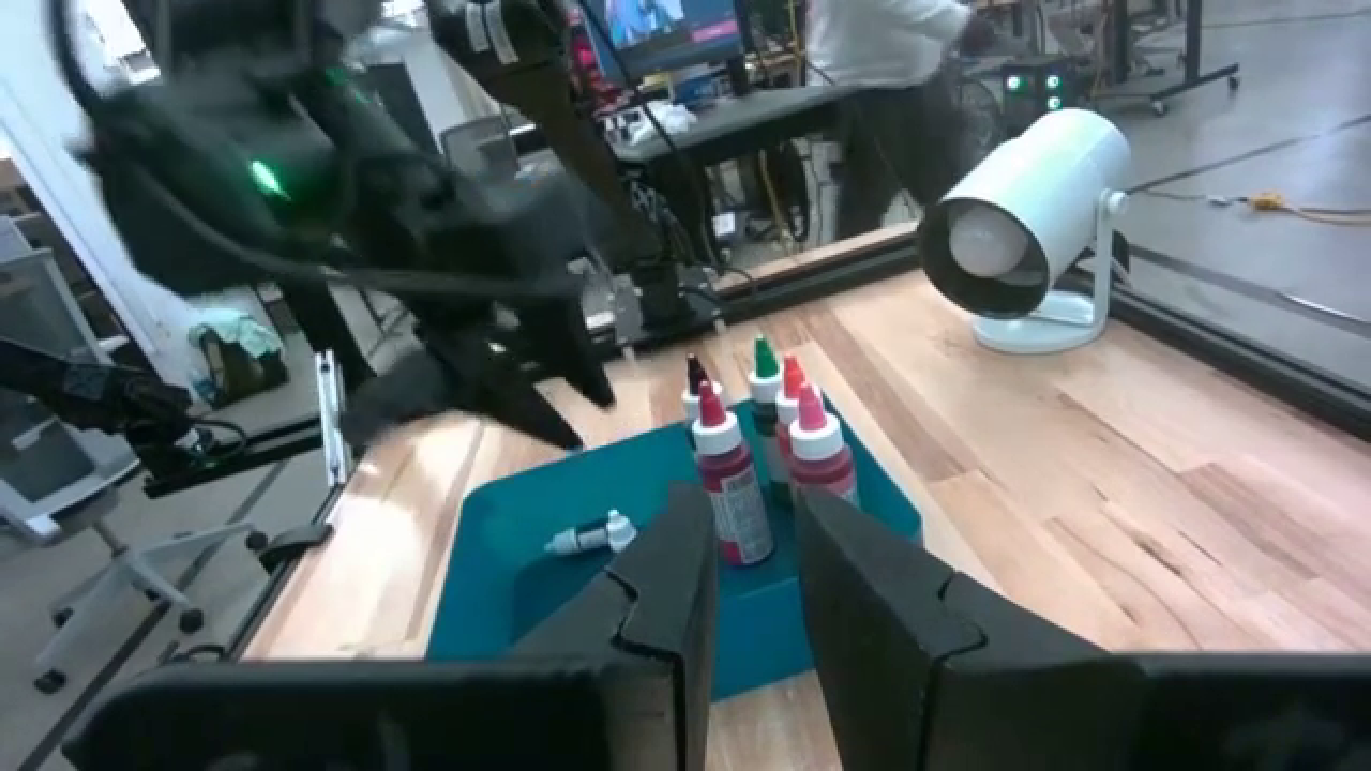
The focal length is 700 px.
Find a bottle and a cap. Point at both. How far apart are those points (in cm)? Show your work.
Bottle: pixel (720, 448), depth: about 39.8 cm
Cap: pixel (817, 431), depth: about 36.9 cm
Difference in the image plane: about 5.1 cm
Depth difference = 39.8 - 36.9 = 2.9 cm
Distance = sqrt(difference in the image plane^2 + depth difference^2) = sqrt(5.1^2 + 2.9^2) = 5.9 cm
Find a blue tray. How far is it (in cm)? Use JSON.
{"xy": [510, 585], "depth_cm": 47.8}
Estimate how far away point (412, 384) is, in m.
0.295
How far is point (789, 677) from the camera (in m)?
0.354
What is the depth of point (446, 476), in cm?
66.1
